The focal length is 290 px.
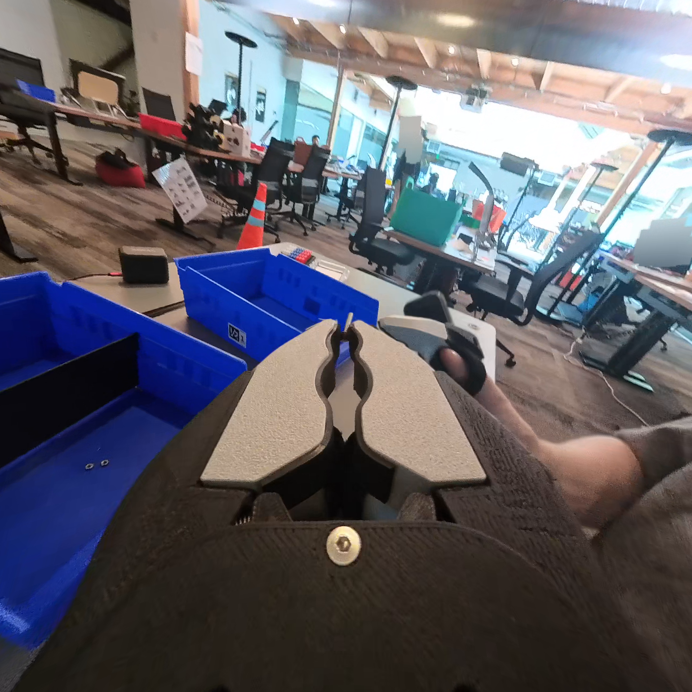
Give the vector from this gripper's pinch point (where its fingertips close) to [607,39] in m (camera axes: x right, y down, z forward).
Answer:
(2.572, -3.001, 2.711)

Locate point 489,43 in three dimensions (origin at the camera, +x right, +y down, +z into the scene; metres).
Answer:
(1.620, -3.413, 3.275)

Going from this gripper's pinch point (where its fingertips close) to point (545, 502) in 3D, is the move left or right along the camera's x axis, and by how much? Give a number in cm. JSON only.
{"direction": "right", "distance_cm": 4.1}

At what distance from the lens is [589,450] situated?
33.2 cm

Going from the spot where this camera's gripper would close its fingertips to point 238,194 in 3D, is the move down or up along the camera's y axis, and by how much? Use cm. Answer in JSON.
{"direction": "up", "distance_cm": 148.6}

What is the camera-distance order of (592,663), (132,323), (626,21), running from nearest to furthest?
1. (592,663)
2. (132,323)
3. (626,21)

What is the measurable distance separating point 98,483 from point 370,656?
1.089 ft

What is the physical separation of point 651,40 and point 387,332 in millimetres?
4783

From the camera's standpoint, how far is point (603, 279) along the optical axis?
4.12 metres

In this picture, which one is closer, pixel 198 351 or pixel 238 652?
pixel 238 652

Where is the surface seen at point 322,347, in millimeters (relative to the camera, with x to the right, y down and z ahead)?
(-9, 1, 106)

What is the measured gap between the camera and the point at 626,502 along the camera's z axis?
305 mm

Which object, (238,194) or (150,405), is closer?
(150,405)

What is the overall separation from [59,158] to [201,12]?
4133 millimetres

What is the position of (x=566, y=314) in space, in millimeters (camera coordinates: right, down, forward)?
(2845, -403, 3748)

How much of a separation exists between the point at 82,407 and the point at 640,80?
7.43 meters

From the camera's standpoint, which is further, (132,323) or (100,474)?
(132,323)

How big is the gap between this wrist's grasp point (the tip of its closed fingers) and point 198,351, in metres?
0.23

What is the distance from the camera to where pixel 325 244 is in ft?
12.62

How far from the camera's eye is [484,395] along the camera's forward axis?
10.63 inches

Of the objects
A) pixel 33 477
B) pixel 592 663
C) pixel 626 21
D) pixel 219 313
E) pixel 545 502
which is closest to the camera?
pixel 592 663

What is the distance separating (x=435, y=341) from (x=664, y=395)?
143.97 inches

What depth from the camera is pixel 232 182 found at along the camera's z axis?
3215 mm

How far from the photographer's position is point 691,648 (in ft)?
0.65

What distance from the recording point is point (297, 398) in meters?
0.08

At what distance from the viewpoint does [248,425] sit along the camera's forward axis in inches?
3.01

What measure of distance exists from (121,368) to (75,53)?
770.6 centimetres
